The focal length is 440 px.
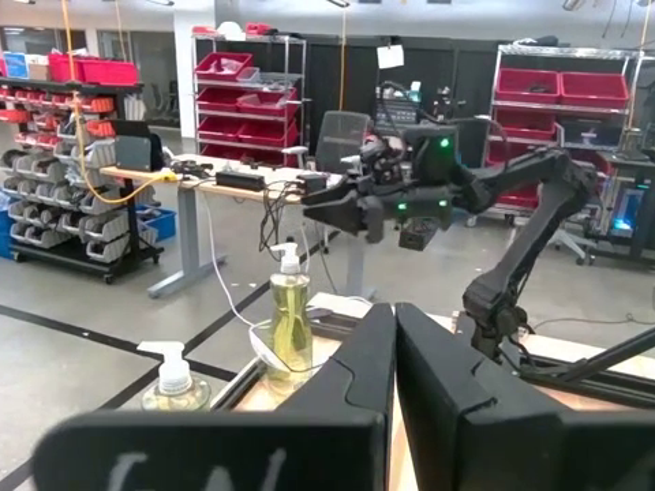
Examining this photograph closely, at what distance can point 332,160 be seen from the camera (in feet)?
13.094

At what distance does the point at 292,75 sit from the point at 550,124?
2837 mm

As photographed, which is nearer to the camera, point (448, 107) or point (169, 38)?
point (448, 107)

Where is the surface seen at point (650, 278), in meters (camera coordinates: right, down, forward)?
(2.606, 0.269, 3.373)

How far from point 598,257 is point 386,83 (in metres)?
2.750

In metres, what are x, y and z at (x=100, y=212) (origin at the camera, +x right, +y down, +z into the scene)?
(-1.413, -0.209, 2.843)

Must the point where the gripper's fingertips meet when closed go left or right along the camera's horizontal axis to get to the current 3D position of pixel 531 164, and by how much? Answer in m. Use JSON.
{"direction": "right", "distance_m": 0.310}

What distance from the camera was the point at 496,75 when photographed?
4.280 m

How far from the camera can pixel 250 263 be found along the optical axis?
3375mm

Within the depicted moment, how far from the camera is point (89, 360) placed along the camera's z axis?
7.213 feet

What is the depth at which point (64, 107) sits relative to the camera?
8.903 feet

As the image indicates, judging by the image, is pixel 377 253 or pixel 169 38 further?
pixel 169 38

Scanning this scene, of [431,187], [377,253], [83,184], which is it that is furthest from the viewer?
[377,253]

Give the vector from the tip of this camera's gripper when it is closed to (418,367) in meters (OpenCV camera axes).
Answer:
(0.000, 0.002, -0.028)

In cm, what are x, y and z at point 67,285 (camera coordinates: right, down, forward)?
(-166.1, 25.8, 292.3)

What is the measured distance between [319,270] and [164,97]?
3913 millimetres

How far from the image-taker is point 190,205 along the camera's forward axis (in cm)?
296.1

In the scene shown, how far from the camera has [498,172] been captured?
665 millimetres

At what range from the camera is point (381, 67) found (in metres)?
4.789

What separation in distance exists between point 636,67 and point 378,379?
5.038m

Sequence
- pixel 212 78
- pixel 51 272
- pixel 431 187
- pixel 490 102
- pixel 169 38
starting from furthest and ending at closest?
pixel 169 38, pixel 212 78, pixel 490 102, pixel 51 272, pixel 431 187

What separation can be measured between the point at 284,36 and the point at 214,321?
12.290ft

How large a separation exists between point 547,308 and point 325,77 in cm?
355.0

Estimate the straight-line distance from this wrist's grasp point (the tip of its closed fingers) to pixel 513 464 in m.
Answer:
0.065

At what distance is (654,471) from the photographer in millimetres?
33

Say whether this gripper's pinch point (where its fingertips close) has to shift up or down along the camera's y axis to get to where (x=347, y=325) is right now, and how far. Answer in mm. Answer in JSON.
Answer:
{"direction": "down", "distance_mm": 146}

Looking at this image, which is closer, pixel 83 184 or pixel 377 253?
pixel 83 184
